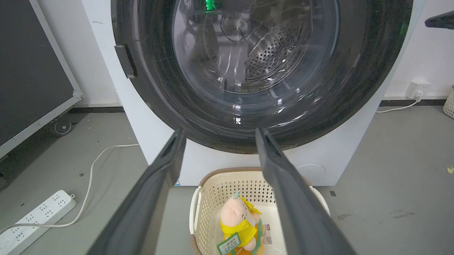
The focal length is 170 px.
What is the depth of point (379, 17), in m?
0.250
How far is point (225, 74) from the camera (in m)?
0.400
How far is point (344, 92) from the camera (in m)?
0.323
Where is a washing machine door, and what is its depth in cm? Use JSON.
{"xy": [358, 89], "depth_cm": 31.2}
